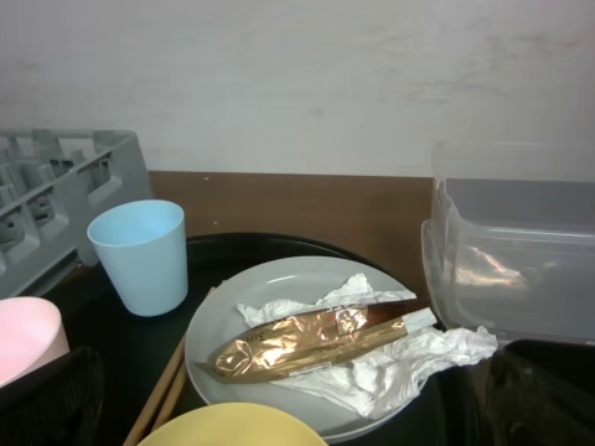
Input: Which is the shorter reach from the fingertips, the bowl at pixel <1, 340> or the plate at pixel <299, 279>?
Output: bowl
